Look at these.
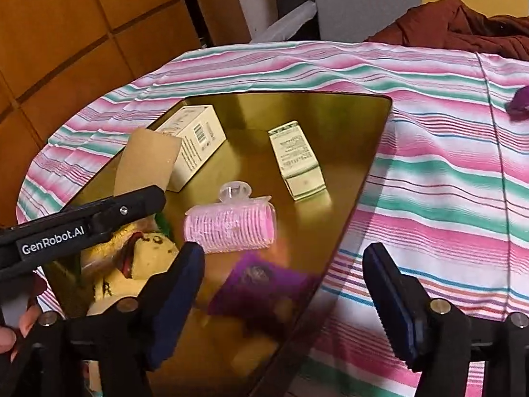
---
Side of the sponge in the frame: left.
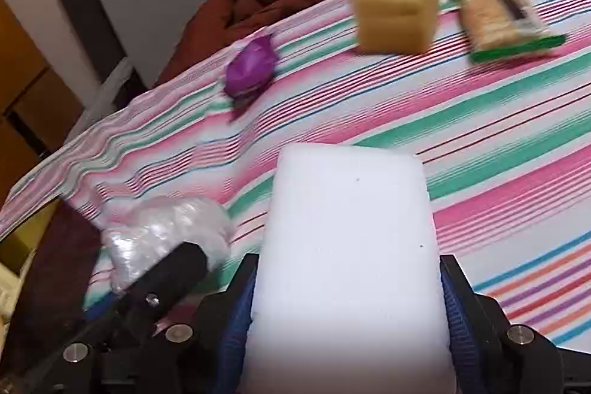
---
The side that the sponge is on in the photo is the right.
